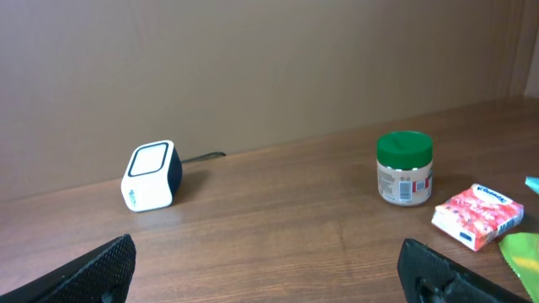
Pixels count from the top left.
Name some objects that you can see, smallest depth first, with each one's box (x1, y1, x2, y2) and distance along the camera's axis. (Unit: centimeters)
1. pink packet: [432, 184, 524, 251]; 29.0 cm
2. light blue plastic object: [526, 177, 539, 194]; 30.9 cm
3. jar with green lid: [377, 131, 433, 206]; 32.9 cm
4. white and blue cube: [121, 141, 183, 212]; 48.0 cm

